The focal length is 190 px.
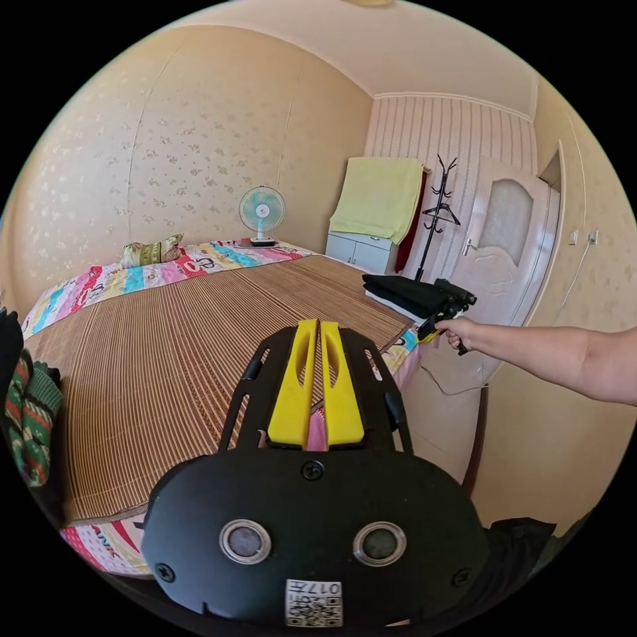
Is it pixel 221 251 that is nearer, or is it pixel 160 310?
pixel 160 310

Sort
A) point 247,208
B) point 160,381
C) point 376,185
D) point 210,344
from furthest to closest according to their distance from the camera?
point 376,185, point 247,208, point 210,344, point 160,381

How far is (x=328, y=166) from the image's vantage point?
221.5 cm

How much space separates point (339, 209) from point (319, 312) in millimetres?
2604

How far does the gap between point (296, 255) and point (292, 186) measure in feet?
4.401

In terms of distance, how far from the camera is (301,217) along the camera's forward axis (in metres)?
2.402

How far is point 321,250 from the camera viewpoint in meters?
2.916

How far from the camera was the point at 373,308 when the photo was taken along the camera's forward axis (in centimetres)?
84.4

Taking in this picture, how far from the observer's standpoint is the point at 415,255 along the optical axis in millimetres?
2502

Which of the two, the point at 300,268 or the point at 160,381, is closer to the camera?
the point at 160,381

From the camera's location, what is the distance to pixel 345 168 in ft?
8.007

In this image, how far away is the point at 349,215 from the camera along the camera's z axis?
2538 millimetres

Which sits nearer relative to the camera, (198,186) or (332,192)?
(198,186)

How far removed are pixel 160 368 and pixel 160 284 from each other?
0.749 metres

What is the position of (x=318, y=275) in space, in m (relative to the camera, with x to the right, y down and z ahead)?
(-0.013, -0.303, 1.130)

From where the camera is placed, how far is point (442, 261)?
2.318 meters

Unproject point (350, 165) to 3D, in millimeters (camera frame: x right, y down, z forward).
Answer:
(477, -2559, 2345)

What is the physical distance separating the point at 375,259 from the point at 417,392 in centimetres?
174.1

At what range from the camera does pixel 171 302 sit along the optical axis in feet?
2.265

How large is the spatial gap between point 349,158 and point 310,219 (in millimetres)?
1327

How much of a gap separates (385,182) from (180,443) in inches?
122.65

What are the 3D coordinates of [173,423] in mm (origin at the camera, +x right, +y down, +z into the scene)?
(-310, 206, 288)

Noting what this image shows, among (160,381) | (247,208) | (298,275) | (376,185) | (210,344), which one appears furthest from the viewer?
(376,185)
